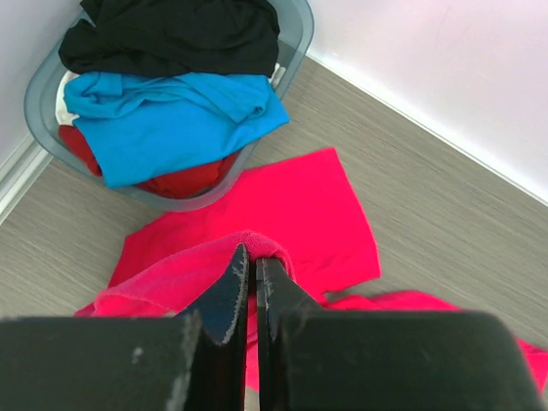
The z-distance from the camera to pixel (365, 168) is 56.5 cm.
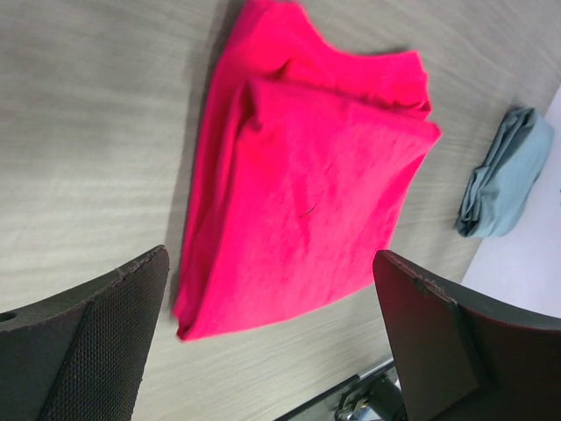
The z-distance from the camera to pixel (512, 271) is 72.6 cm.
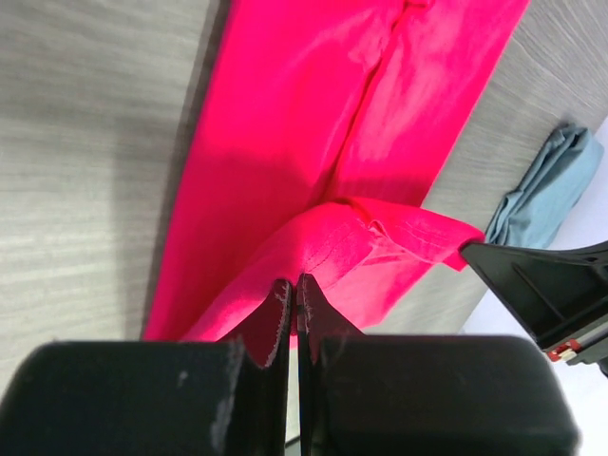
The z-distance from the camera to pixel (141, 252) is 19.0 cm.
